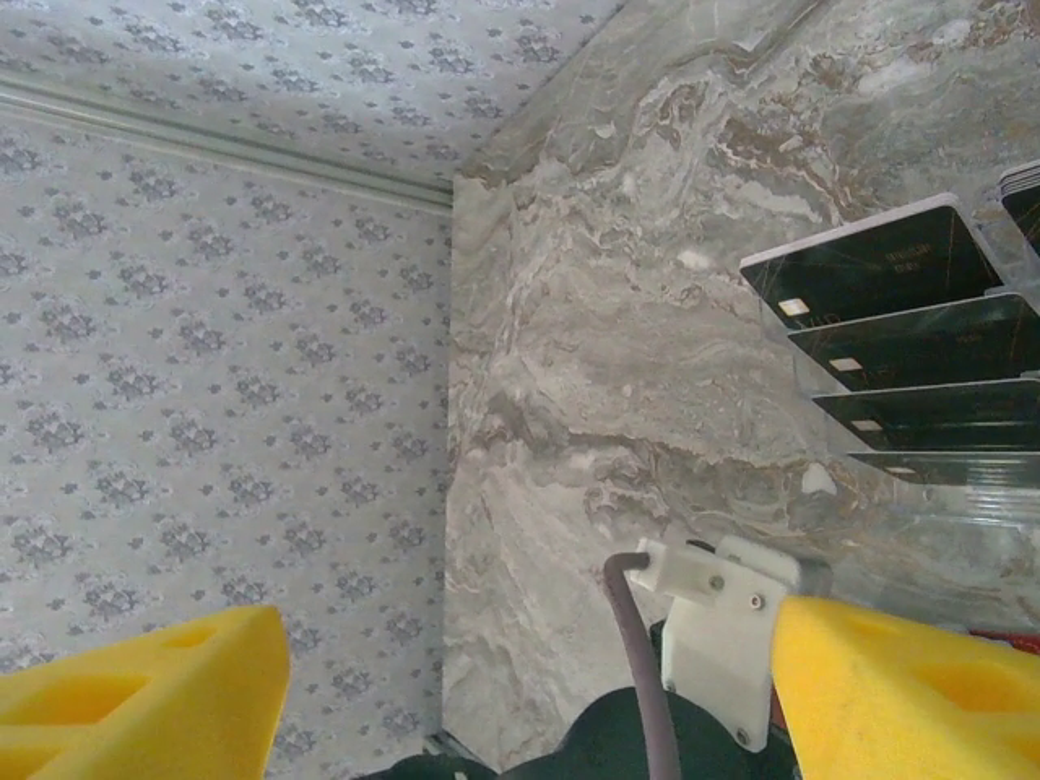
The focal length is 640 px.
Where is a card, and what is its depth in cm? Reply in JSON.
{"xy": [915, 255], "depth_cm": 21.7}
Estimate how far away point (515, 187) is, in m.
0.699
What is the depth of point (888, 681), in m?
0.066
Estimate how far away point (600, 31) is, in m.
0.579
